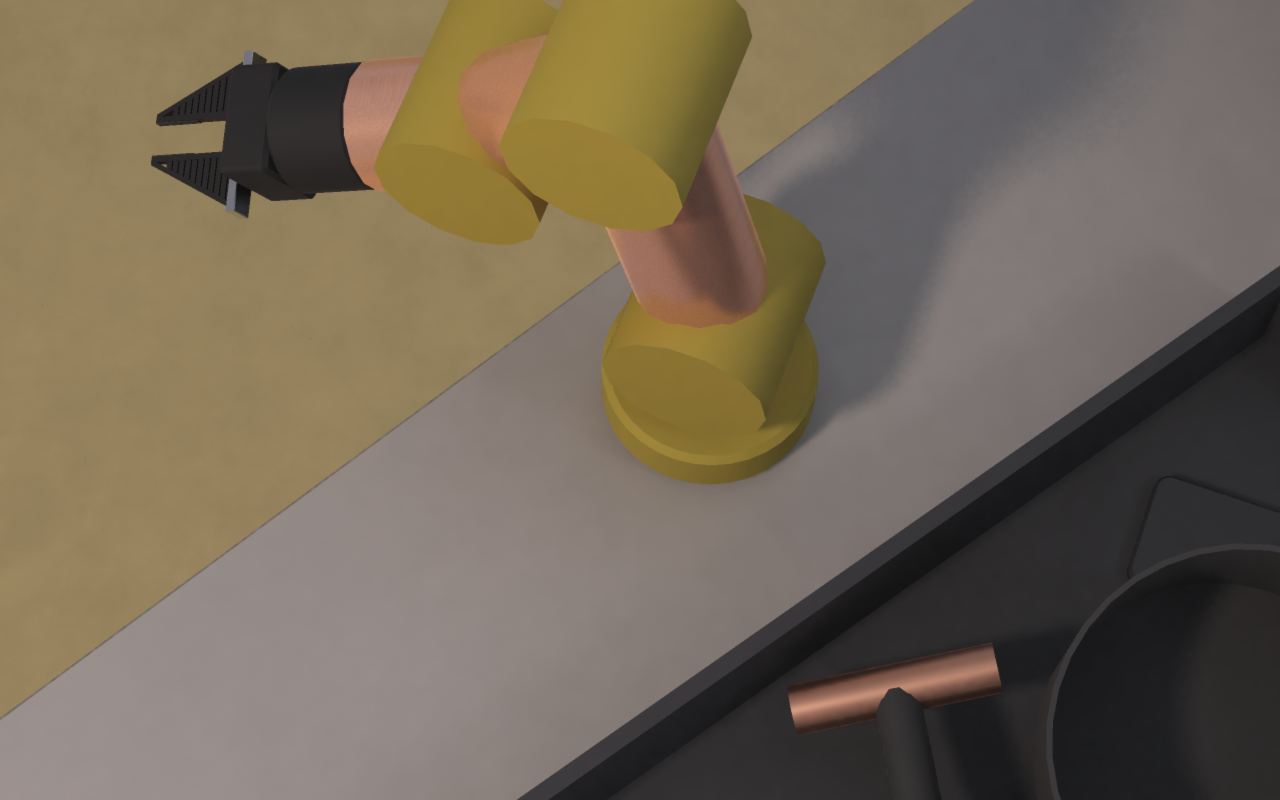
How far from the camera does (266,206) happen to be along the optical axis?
260.8 centimetres

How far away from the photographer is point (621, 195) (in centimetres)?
140.8

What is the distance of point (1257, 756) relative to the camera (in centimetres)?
154.5

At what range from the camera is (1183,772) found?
5.070 feet

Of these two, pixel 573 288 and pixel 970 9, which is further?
pixel 573 288

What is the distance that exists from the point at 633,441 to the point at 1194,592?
320 millimetres

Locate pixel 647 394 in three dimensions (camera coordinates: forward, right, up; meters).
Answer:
(1.597, 0.004, 0.003)

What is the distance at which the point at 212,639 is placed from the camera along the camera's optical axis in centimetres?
161.7

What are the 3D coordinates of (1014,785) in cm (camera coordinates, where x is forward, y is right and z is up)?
(158.6, 20.2, -20.8)

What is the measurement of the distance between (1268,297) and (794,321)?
0.899 feet

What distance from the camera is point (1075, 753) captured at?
5.085 feet

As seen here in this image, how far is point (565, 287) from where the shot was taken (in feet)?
8.459

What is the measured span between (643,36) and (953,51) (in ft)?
1.465

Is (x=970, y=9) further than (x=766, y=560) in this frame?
Yes

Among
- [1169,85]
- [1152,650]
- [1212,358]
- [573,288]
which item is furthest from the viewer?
[573,288]

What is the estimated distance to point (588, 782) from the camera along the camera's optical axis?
1.527 meters

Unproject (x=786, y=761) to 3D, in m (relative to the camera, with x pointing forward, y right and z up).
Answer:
(1.590, 0.079, -0.195)

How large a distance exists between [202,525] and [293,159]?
0.943m

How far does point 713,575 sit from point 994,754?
0.184 m

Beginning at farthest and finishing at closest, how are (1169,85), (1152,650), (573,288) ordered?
(573,288) → (1169,85) → (1152,650)

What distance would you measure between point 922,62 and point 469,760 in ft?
1.688

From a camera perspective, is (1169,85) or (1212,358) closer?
(1212,358)

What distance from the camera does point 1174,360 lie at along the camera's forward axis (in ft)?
5.302
